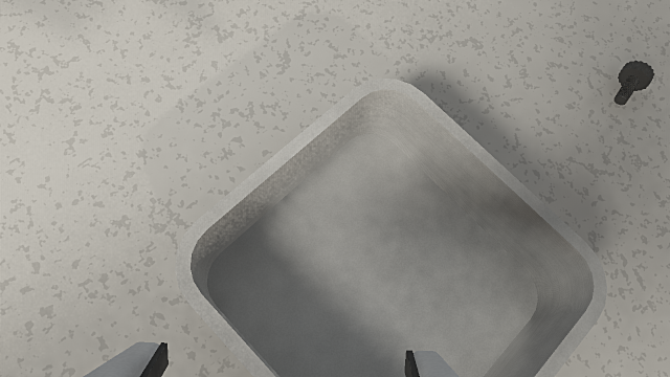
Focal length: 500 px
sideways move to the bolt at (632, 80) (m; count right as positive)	+0.204
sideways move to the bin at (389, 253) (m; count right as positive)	+0.043
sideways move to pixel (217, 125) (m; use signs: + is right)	-0.056
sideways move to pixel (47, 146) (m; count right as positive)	-0.147
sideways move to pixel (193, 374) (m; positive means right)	-0.058
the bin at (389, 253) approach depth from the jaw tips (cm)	14.2
